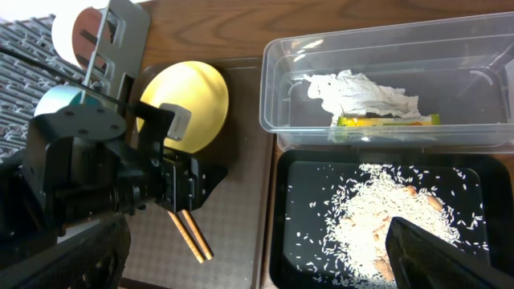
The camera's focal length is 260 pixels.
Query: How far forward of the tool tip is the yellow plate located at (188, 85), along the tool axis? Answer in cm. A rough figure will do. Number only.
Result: 42
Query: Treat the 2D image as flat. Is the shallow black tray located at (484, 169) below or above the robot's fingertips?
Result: above
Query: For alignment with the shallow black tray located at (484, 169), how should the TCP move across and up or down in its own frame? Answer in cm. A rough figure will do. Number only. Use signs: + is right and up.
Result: (+29, -9)
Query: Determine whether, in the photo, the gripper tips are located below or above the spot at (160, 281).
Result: above
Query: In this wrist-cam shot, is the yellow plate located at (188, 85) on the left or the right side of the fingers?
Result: left
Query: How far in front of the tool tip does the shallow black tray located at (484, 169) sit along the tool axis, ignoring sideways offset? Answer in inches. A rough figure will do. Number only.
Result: 8
